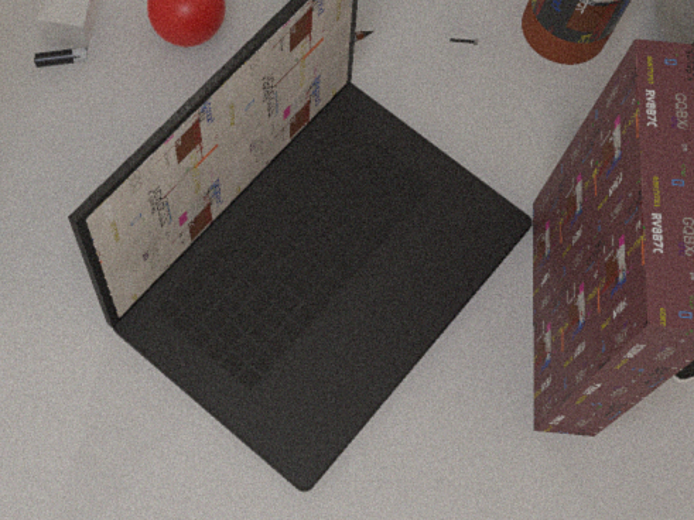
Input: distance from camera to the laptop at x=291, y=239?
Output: approximately 108.8 centimeters
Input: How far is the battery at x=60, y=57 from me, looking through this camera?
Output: approximately 113.1 centimeters
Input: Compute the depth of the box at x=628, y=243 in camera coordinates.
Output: approximately 84.9 centimeters
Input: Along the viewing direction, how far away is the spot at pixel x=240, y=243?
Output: approximately 108.1 centimeters
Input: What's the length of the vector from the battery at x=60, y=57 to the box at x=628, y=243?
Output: approximately 58.0 centimeters
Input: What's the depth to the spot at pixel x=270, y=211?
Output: approximately 109.6 centimeters
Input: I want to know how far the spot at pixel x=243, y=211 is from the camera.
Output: approximately 109.4 centimeters
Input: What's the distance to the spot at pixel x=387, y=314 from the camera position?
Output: approximately 107.3 centimeters
